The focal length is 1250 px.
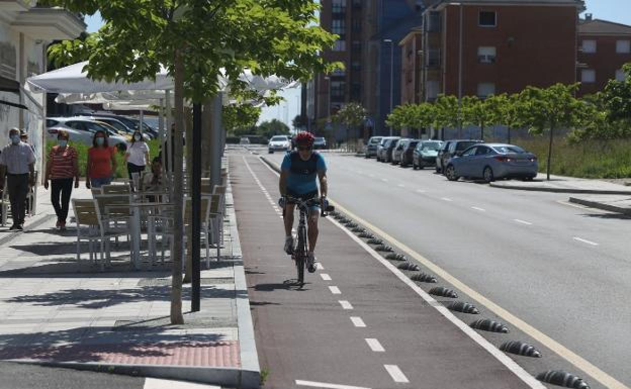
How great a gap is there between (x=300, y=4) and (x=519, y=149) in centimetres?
3587

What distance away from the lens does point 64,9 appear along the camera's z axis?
10844 mm

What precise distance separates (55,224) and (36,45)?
1318 centimetres

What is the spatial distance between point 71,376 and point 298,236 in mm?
5895

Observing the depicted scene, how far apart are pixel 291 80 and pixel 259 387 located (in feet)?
19.6

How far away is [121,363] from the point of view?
26.9 feet

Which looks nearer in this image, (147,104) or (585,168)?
(147,104)

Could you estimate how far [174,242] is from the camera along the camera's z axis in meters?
10.7

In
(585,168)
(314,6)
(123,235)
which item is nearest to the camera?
(314,6)

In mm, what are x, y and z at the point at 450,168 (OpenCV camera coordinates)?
(5248, -994, 48625)

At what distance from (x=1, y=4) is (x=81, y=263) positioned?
1169 centimetres

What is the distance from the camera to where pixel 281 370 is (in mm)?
8547

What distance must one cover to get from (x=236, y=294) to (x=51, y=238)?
770cm

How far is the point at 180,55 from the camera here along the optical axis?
1077cm

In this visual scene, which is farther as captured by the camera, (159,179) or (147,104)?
(147,104)

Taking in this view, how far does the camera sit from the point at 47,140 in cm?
4456

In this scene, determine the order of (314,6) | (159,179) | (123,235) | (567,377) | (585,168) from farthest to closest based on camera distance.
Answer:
(585,168)
(159,179)
(123,235)
(314,6)
(567,377)

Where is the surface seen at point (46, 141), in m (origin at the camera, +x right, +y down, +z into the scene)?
(-8.17, -1.62, 37.91)

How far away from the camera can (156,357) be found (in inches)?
335

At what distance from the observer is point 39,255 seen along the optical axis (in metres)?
16.3

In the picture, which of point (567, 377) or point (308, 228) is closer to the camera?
point (567, 377)

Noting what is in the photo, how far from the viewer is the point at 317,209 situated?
13.9m

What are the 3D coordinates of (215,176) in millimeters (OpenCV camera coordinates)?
(-1581, -284, 19766)
